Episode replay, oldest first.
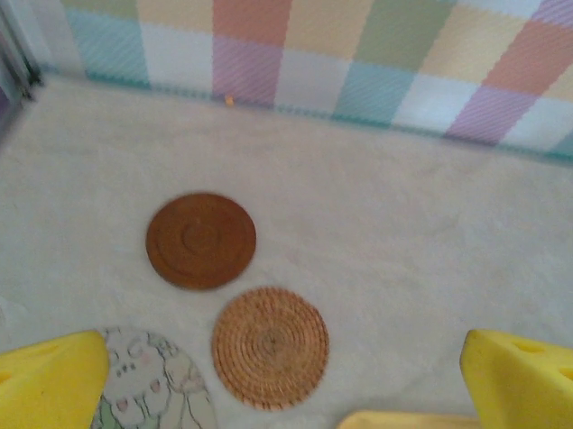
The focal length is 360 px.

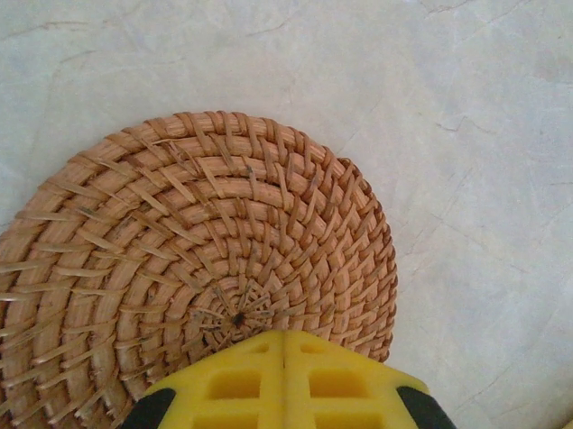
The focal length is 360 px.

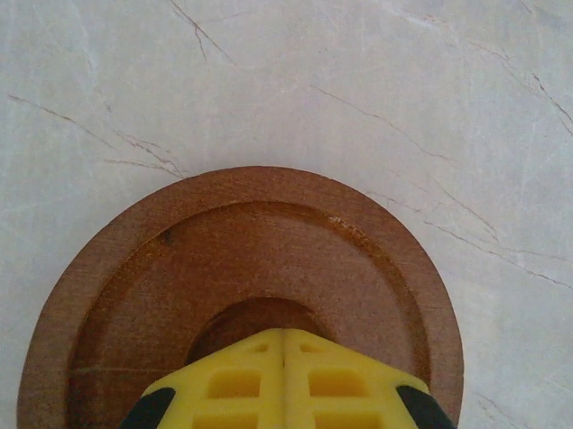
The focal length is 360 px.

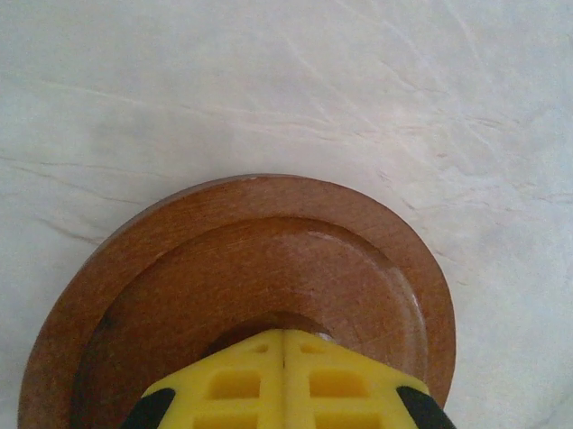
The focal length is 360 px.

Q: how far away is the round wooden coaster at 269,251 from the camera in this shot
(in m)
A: 0.081 m.
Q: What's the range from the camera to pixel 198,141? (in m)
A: 0.083 m.
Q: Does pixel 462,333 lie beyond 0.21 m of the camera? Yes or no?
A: No.
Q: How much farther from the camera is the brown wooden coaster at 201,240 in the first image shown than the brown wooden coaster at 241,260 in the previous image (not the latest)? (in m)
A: 0.269 m.
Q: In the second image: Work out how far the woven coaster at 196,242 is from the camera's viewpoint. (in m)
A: 0.081 m.
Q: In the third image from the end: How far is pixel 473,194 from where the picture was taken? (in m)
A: 0.131 m.
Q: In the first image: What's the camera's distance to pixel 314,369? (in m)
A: 0.316 m.
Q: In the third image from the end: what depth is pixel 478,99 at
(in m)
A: 0.128 m.
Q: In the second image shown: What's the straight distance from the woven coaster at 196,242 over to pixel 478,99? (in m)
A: 0.112 m.
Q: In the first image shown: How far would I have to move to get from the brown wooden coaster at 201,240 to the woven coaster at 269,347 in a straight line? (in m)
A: 0.124 m.
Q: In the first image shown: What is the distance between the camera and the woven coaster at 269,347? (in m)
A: 0.319 m.
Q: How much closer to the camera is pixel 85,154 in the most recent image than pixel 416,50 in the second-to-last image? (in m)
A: 0.039 m.
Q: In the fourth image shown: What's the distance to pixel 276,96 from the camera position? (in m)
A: 0.087 m.
